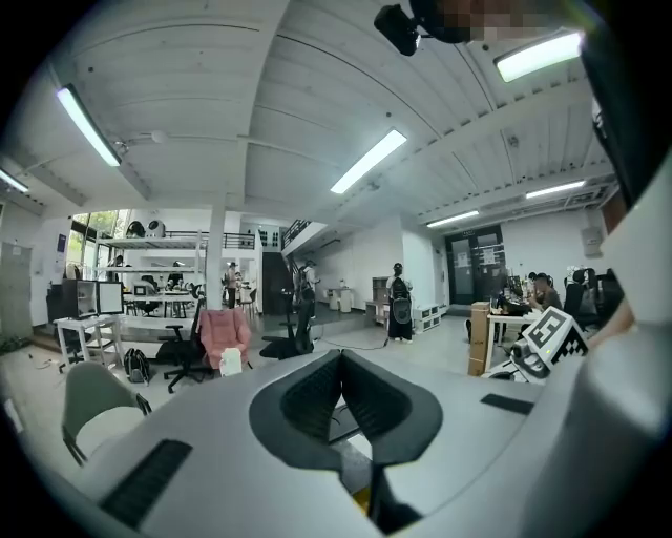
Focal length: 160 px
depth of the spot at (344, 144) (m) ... 1.7
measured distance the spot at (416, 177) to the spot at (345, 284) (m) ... 3.7
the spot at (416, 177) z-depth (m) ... 2.3
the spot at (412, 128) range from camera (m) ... 1.4
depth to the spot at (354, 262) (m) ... 4.8
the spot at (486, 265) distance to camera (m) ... 3.8
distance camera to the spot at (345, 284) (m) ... 5.1
